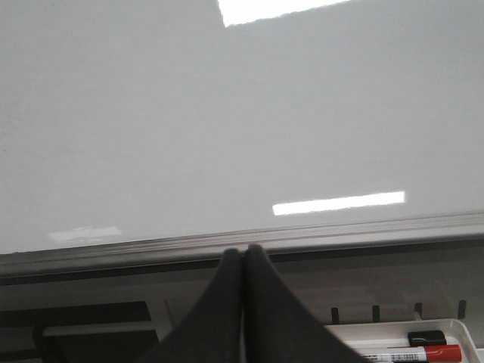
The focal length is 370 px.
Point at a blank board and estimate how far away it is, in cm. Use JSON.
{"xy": [228, 113], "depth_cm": 32.1}
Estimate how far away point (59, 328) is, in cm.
41.6
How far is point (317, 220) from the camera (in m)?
0.300
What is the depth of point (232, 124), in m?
0.319
